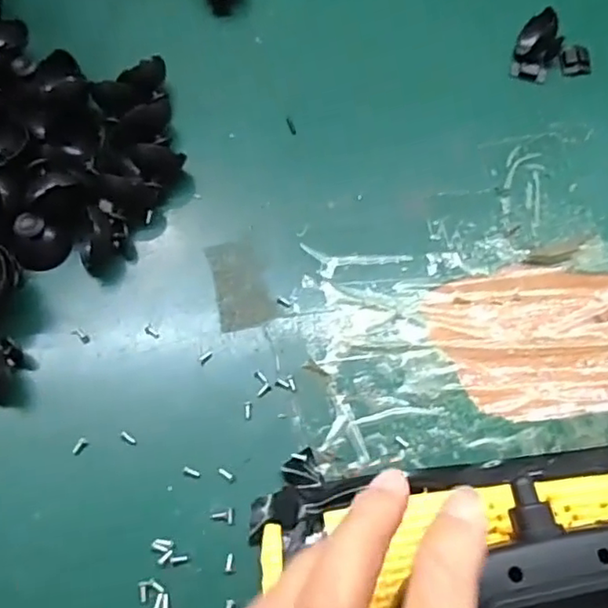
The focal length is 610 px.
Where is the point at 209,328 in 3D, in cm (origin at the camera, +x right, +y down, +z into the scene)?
(-4.2, 1.1, 27.2)

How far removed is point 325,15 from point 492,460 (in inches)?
10.28

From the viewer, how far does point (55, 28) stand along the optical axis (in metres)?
0.330

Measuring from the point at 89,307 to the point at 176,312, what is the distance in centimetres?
4.0

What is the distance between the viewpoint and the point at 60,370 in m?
0.261

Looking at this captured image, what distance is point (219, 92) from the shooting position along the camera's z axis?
0.330 meters

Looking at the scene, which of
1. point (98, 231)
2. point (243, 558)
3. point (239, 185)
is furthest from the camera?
point (239, 185)

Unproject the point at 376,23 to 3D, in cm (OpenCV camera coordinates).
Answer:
(4.1, -16.0, 34.9)

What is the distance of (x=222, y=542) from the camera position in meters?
0.235

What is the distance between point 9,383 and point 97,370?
36 mm

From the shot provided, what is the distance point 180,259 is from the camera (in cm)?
28.5

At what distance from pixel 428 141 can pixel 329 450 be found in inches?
6.66

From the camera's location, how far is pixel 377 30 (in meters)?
0.346

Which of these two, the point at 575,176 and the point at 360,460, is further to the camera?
the point at 575,176

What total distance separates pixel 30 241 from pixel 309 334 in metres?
0.134

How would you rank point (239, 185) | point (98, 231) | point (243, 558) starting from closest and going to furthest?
point (243, 558) → point (98, 231) → point (239, 185)

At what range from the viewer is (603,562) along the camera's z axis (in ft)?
0.629

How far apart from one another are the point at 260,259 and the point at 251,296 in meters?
0.020

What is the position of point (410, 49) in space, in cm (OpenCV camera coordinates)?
(6.0, -14.3, 34.2)

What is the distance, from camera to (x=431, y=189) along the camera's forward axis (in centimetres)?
30.5

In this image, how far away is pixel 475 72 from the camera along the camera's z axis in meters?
0.336

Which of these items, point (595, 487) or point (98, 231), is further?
point (98, 231)

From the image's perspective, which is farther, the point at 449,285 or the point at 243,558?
the point at 449,285
